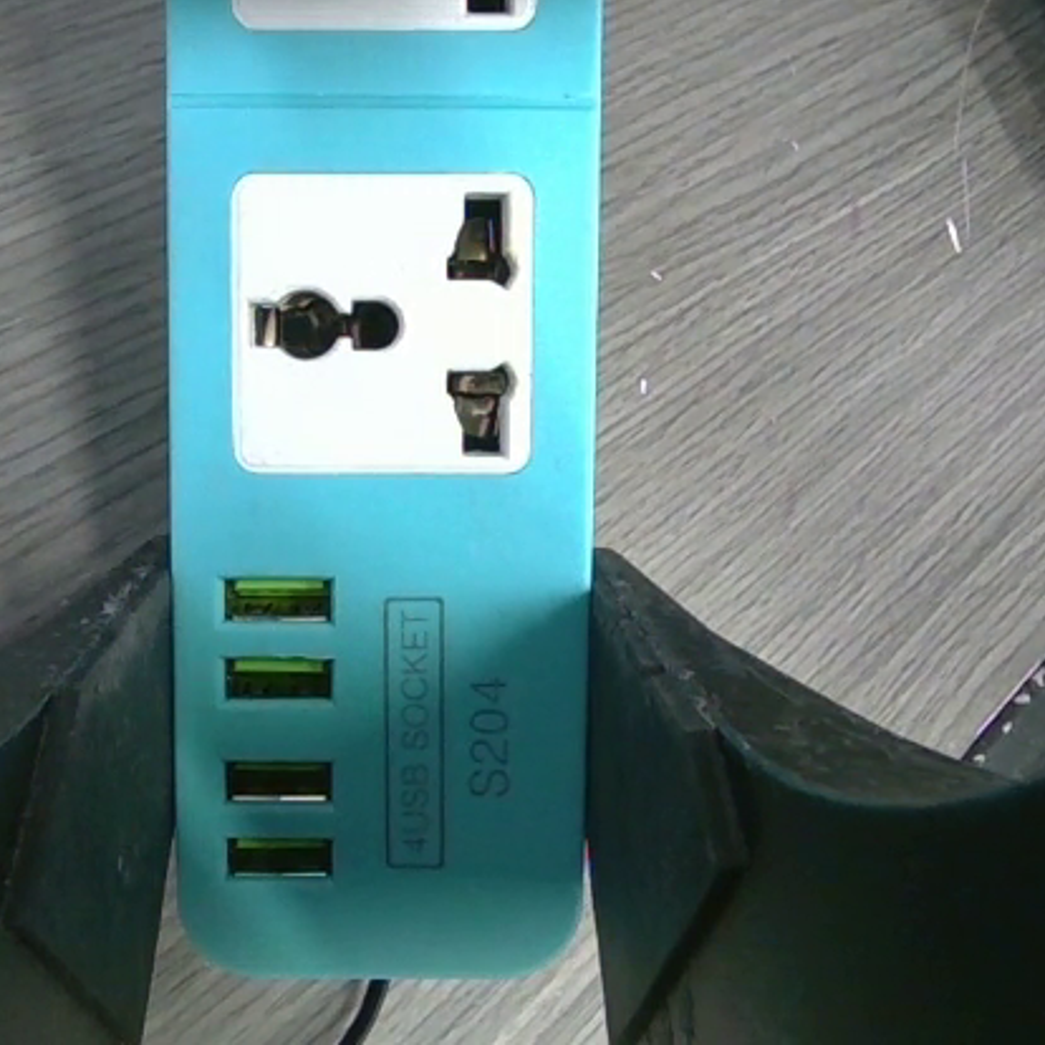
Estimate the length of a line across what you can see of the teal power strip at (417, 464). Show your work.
Real size ~ 4.8 cm
Edges: (172, 464), (591, 464)
Size in the image = 591 - 172 = 419 px
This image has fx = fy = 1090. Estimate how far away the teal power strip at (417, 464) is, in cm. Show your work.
Depth = focal length * real size / size in the image = 1090 * 4.8 / 419 = 12.5 cm
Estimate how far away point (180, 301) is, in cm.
12.3
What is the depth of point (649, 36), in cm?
22.6
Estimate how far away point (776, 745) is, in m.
0.08
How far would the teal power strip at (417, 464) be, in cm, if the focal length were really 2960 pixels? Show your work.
Depth = focal length * real size / size in the image = 2960 * 4.8 / 419 = 33.9 cm
